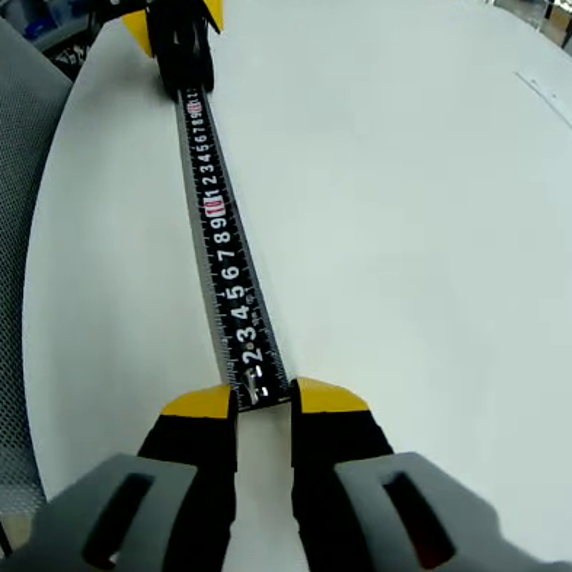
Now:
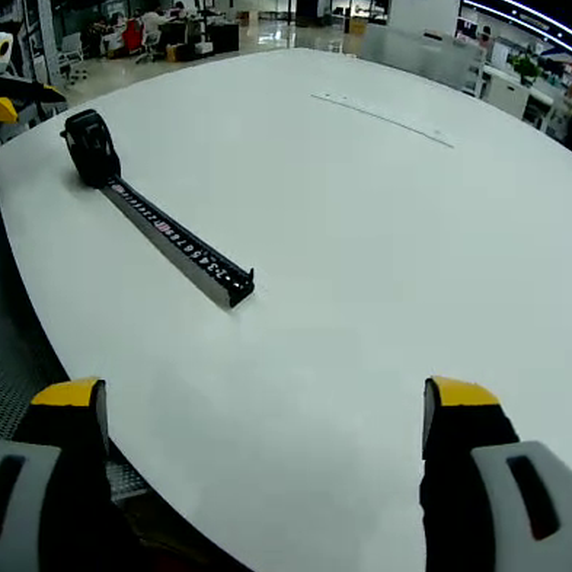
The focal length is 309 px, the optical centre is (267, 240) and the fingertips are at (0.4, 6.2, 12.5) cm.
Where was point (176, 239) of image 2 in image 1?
[222, 243]
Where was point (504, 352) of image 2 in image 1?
out of view
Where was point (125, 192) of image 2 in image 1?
[200, 120]
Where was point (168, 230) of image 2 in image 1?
[218, 218]
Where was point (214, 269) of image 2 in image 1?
[247, 338]
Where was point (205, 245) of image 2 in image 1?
[256, 281]
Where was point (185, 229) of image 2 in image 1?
[244, 228]
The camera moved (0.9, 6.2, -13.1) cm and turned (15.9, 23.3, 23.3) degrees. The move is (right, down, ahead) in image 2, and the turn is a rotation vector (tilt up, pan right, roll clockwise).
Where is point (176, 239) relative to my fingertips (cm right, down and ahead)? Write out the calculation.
Same point in image 1: (222, 243)
Lens distortion: small
With the camera's turn undone = (222, 243) rotated by (-15.9, -23.3, -23.3) degrees = (100, 389)
Parallax in y = 389 − 239 = 150 px
Pixels from centre = 389 − 240 = 149 px
Depth = (focal length × move down − pixels from centre × move ahead) / parallax = (309 × 6.2 − 149 × (-13.1)) / 150 = (1915.8 − (-1951.9)) / 150 = 3867.7 / 150 = 25.8 cm
Right of the camera ≈ -7.8 cm
Down from the camera ≈ -0.1 cm
Offset = (right, down, depth) − fingertips = (-7.8, -0.1, 25.8) − (0.4, 6.2, 12.5) = (-8.2, -6.3, 13.3) cm
Between the fingers? no
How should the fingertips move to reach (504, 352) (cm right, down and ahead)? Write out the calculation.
Same point in image 1: out of view, so can't triangulate
Depth by eye ≈ 18.5 cm
Right of the camera ≈ 19.4 cm
Down from the camera ≈ 9.2 cm
Offset = (right, down, depth) − fingertips = (19.4, 9.2, 18.5) − (0.4, 6.2, 12.5) = (19.0, 3.0, 6.0) cm
Between the fingers? no
